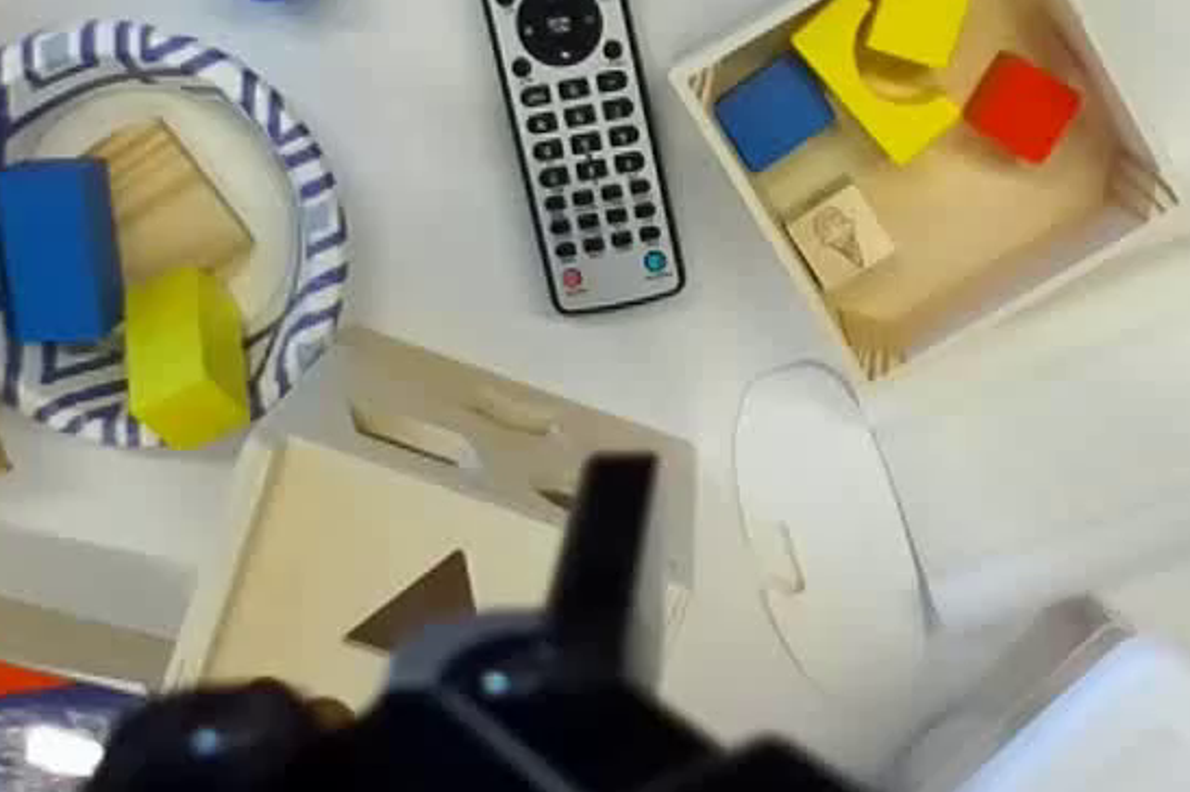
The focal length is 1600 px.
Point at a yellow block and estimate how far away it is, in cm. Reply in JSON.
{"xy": [188, 379], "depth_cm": 54.7}
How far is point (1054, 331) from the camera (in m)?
0.612
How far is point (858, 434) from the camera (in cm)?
62.5
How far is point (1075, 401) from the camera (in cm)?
61.9
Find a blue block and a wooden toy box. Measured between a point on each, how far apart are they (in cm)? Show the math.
Blue block: at (51, 201), depth ≈ 55.5 cm
Wooden toy box: at (999, 223), depth ≈ 60.7 cm
Gap across the image ≈ 33.7 cm
Depth gap = 60.7 - 55.5 = 5.2 cm
Distance = √(gap across the image² + depth gap²) = √(33.7² + 5.2²) = 34.1 cm
